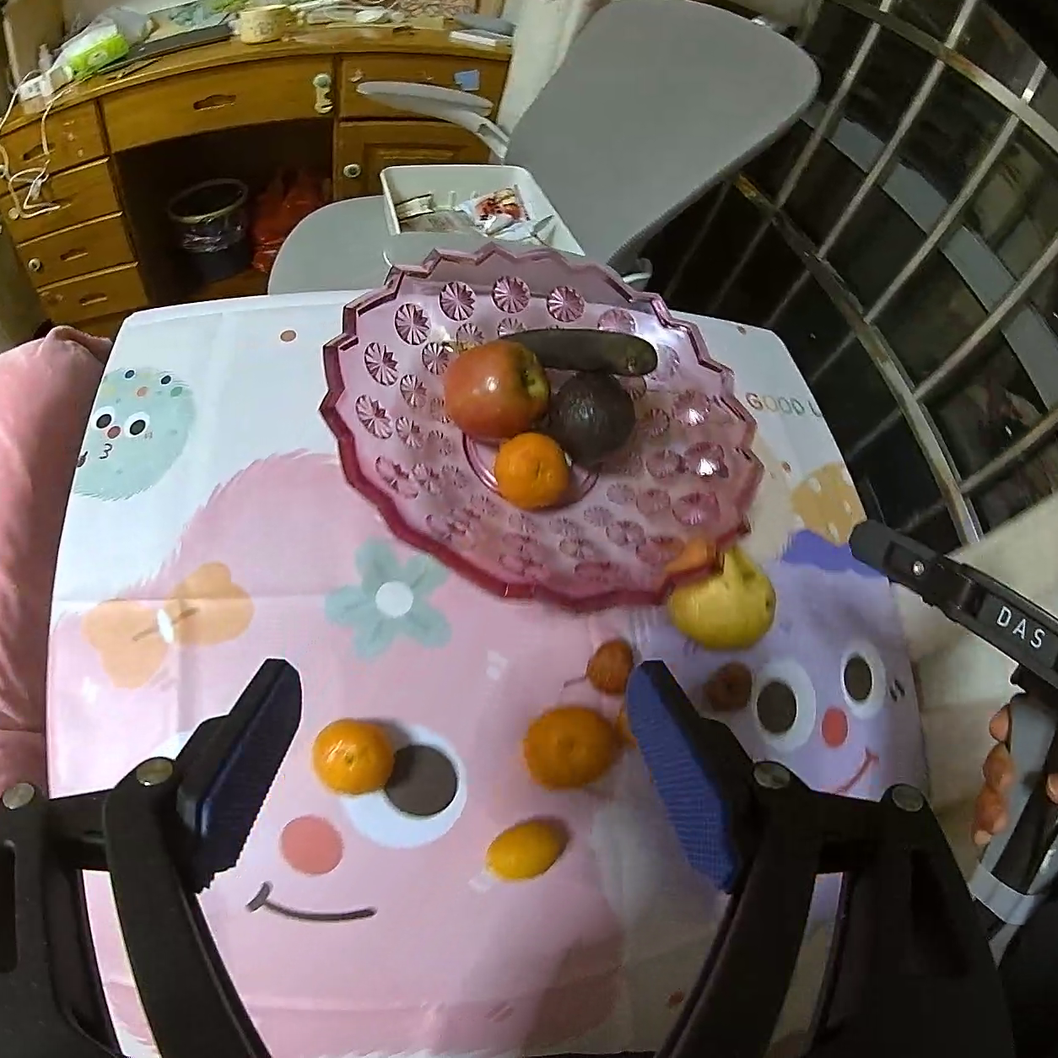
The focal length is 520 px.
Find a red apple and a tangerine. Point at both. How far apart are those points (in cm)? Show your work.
Red apple: at (497, 388), depth ≈ 29.6 cm
Tangerine: at (531, 468), depth ≈ 29.7 cm
Gap across the image ≈ 5.1 cm
Depth gap = 29.7 - 29.6 = 0.1 cm
Total distance = √(gap across the image² + depth gap²) = √(5.1² + 0.1²) = 5.1 cm
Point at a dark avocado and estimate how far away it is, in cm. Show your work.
Pixel: (592, 418)
Opposite edges: (559, 385), (621, 447)
Span in pixels = √((621 - 559)² + (447 - 385)²) = 88 px
Real span ≈ 5.4 cm
Depth = focal length × real span / span in pixels = 520 × 5.4 / 88 = 31.9 cm
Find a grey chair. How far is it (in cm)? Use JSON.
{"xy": [639, 122], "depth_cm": 45.5}
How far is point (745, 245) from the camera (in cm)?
61.2
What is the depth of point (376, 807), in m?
0.245
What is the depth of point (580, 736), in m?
0.242
